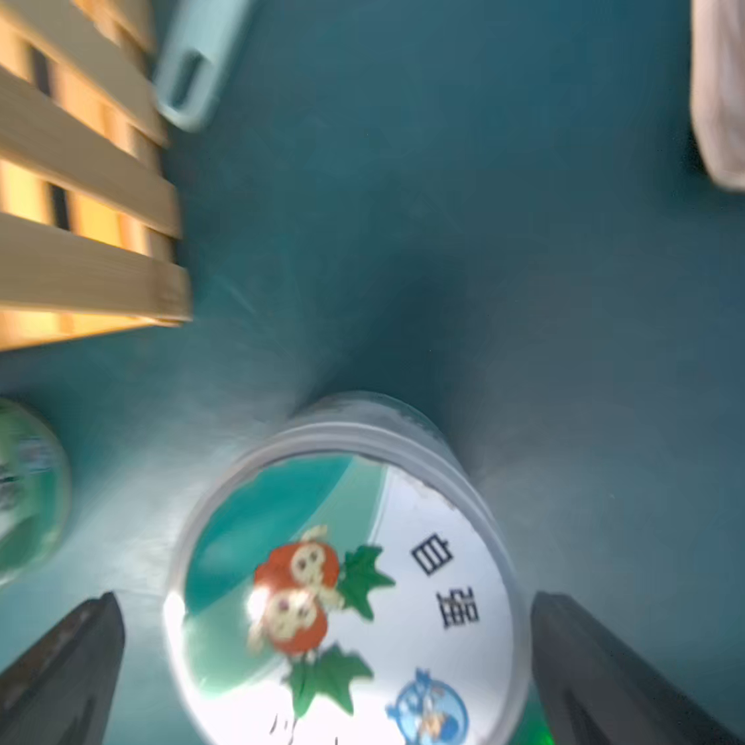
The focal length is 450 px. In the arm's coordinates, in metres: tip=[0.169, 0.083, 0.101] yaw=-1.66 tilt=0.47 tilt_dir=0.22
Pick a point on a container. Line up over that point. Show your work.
Container: pixel (344, 620)
Spot straight below the gripper: (319, 628)
Offset right in the picture ≈ 0.006 m
Offset up in the picture ≈ 0.004 m
Picture right, in the arm's axes = (cos(yaw), sin(yaw)) = (cos(-1.66), sin(-1.66)) = (-0.089, -0.996)
Picture up, in the arm's axes = (-sin(yaw), cos(yaw)) = (0.996, -0.089)
Move = offset right × picture right + offset up × picture up = 0.006 × (-0.089, -0.996) + 0.004 × (0.996, -0.089) = (0.003, -0.006) m
Target = tip + move = (0.169, 0.083) + (0.003, -0.006) = (0.172, 0.077) m
Length of the move = √(0.003² + (-0.006)²) = 0.007 m
Lined up before the move (within 0.02 m)? 0.007 < 0.02, so yes
